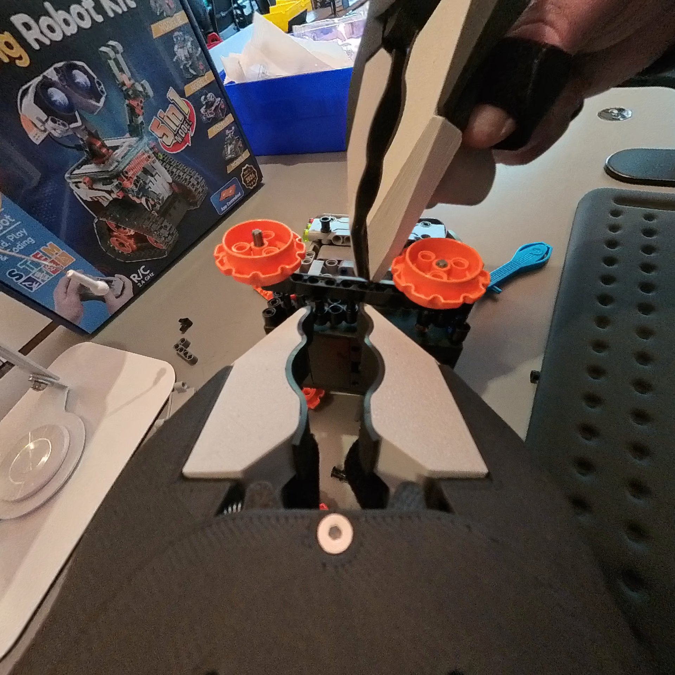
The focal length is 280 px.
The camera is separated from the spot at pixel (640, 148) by 32.3 centimeters.
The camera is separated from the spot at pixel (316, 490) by 19.6 centimeters.
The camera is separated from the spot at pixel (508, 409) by 20.3 centimeters.
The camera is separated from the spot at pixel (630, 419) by 16.9 centimeters.
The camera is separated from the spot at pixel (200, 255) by 37.4 centimeters.
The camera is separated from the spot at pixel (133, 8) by 26.2 centimeters.
